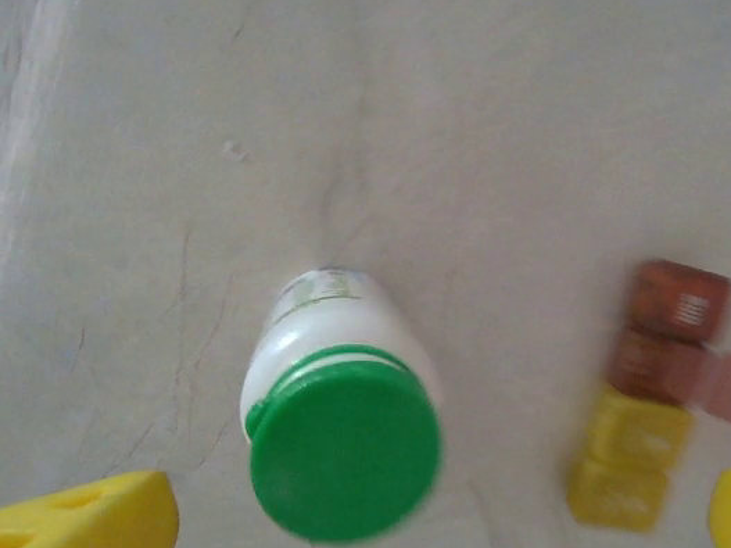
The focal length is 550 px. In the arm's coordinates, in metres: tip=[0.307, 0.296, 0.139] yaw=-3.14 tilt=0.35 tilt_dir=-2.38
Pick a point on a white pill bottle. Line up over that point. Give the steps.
White pill bottle: pixel (340, 398)
Spot straight below the gripper: (418, 441)
Error right in the picture ≈ -0.016 m
Error up in the picture ≈ 0.011 m
Picture right, in the arm's axes = (cos(yaw), sin(yaw)) = (cos(-3.14), sin(-3.14)) = (-1.000, -0.002)
Picture up, in the arm's axes = (-sin(yaw), cos(yaw)) = (0.002, -1.000)
Move = error right × picture right + error up × picture up = -0.016 × (-1.000, -0.002) + 0.011 × (0.002, -1.000) = (0.016, -0.011) m
Goal = tip + move = (0.307, 0.296) + (0.016, -0.011) = (0.323, 0.285) m
Length of the move = √(0.016² + (-0.011)²) = 0.019 m
Lined up before the move (within 0.02 m)? 0.019 < 0.02, so yes
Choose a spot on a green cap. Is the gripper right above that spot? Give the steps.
Green cap: pixel (347, 436)
Spot straight below the gripper: (418, 441)
Error right in the picture ≈ -0.015 m
Error up in the picture ≈ 0.003 m
Picture right, in the arm's axes = (cos(yaw), sin(yaw)) = (cos(-3.14), sin(-3.14)) = (-1.000, -0.002)
Picture up, in the arm's axes = (-sin(yaw), cos(yaw)) = (0.002, -1.000)
Move = error right × picture right + error up × picture up = -0.015 × (-1.000, -0.002) + 0.003 × (0.002, -1.000) = (0.015, -0.003) m
Goal = tip + move = (0.307, 0.296) + (0.015, -0.003) = (0.322, 0.293) m
Length of the move = √(0.015² + (-0.003)²) = 0.015 m
Lined up (within 0.02 m)? 0.015 < 0.02, so yes
